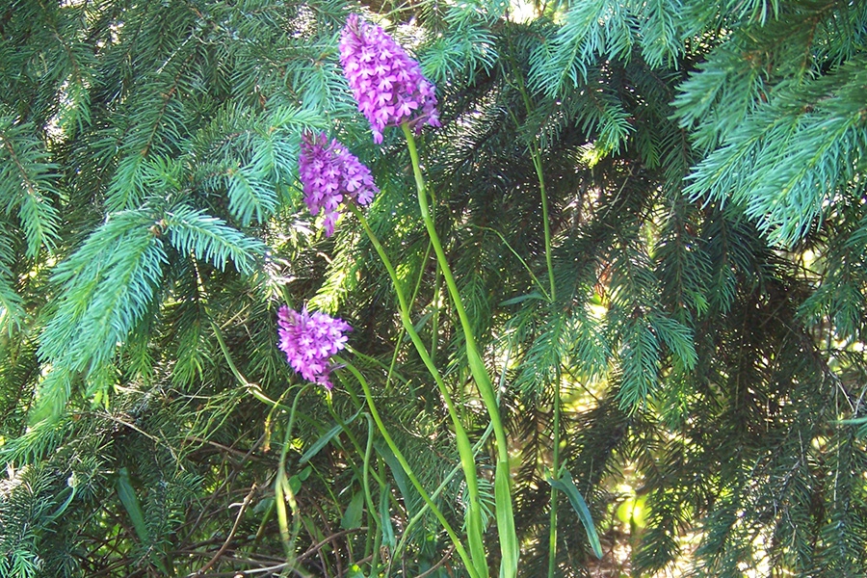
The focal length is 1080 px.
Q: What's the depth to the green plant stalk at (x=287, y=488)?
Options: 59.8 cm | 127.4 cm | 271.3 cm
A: 59.8 cm
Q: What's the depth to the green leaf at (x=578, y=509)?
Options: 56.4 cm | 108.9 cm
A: 56.4 cm
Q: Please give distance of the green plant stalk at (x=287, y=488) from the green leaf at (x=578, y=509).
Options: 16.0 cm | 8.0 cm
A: 16.0 cm
